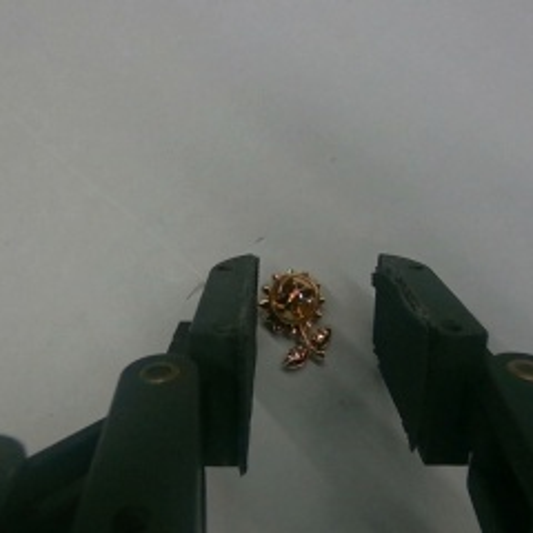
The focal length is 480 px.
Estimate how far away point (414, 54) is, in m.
0.137
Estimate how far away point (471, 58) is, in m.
0.136
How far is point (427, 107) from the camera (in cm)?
13.2
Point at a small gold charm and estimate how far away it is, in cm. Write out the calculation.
Pixel: (294, 300)
Endpoints: (283, 273), (308, 359)
Apparent size = √((308 − 283)² + (359 − 273)²) = 90 px
Physical size ≈ 2.1 cm
Depth = focal length × physical size ÷ apparent size = 480 × 2.1 ÷ 90 = 11.2 cm
